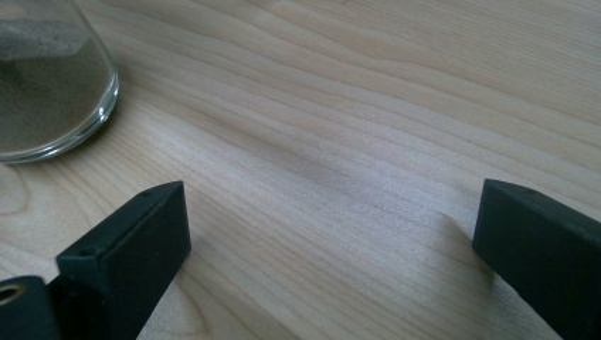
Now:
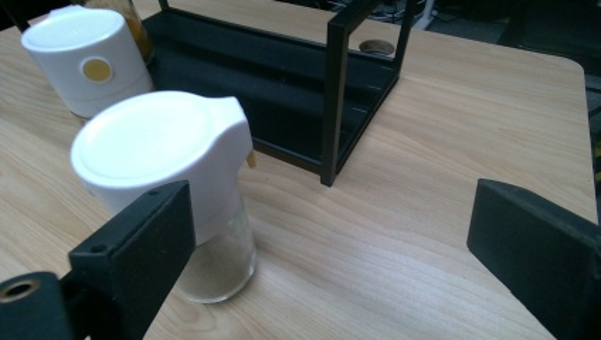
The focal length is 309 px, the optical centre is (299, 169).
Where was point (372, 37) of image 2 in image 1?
out of view
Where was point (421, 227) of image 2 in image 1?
[433, 57]
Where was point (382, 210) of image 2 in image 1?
[365, 32]
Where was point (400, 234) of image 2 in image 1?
[394, 67]
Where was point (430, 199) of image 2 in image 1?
[452, 17]
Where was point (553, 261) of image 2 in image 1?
on the gripper
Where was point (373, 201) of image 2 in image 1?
[352, 20]
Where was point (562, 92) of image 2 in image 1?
out of view
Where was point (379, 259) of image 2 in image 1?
[351, 104]
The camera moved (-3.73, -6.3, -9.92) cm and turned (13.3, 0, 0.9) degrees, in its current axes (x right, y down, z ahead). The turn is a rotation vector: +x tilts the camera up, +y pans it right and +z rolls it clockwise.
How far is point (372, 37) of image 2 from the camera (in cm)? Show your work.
In image 1: out of view, so can't triangulate
Estimated depth ~ 45.6 cm
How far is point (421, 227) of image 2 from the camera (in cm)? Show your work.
In image 1: (433, 57)
Lens distortion: small
Corrected for the turn = (433, 57) rotated by (-13.3, 0, -0.9) degrees = (425, 131)
Disparity in y = 131 - 227 = -96 px
Pixels from centre = 131 - 169 = -38 px
Depth = (focal length * move down - pixels from centre * move ahead) / disparity = (309 * (-6.3) - (-38) * (-9.92)) / (-96) = (-1946.7 - 376.96) / (-96) = -2323.66 / (-96) = 24.2 cm
